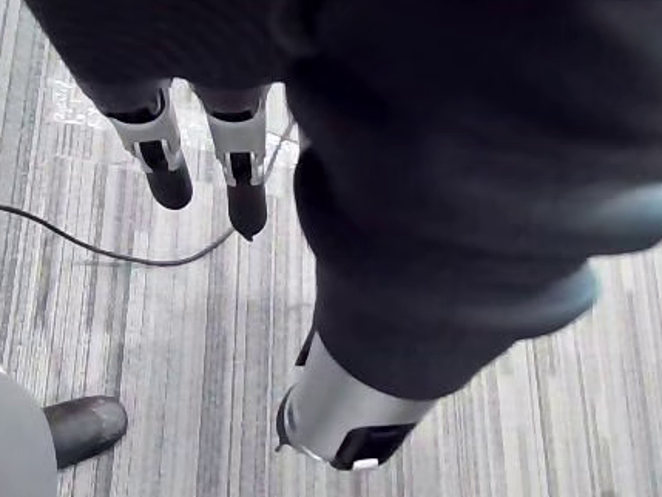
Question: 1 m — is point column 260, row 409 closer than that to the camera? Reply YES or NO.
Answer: YES

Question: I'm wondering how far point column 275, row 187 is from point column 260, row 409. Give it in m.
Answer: 0.329

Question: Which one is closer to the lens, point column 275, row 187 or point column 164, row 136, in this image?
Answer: point column 164, row 136

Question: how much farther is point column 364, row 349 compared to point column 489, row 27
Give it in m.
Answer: 0.024

